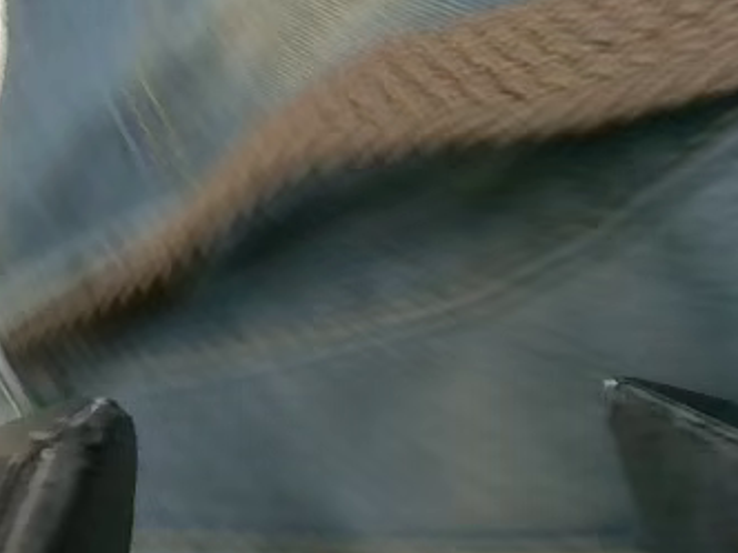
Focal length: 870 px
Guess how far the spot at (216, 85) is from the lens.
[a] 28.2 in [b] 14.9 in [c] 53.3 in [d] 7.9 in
d
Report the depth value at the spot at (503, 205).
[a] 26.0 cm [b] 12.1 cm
b
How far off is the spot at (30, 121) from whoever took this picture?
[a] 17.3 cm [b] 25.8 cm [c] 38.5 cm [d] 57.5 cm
b
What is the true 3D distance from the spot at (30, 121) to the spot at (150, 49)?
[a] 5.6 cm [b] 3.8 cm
a
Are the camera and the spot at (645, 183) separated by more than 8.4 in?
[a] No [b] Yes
a
